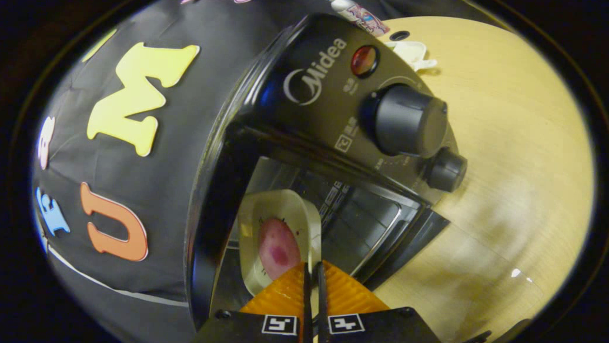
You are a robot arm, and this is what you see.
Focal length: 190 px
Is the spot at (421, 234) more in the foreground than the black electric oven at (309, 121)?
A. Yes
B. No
B
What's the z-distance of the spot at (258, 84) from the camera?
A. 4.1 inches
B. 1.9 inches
B
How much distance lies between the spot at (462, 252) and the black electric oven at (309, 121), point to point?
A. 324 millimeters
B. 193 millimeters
B
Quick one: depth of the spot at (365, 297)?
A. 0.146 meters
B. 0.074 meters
B
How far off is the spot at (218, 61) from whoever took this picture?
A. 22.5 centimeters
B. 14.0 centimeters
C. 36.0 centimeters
C
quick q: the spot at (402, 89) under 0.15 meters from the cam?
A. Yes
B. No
A
